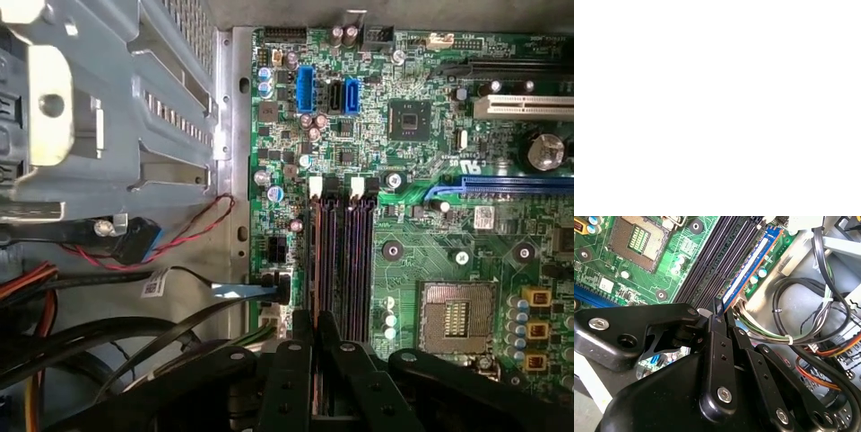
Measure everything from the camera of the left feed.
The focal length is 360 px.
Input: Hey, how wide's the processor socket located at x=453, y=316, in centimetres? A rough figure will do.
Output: roughly 4 cm
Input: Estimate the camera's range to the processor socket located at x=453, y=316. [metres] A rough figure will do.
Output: Roughly 0.20 m from the viewpoint.
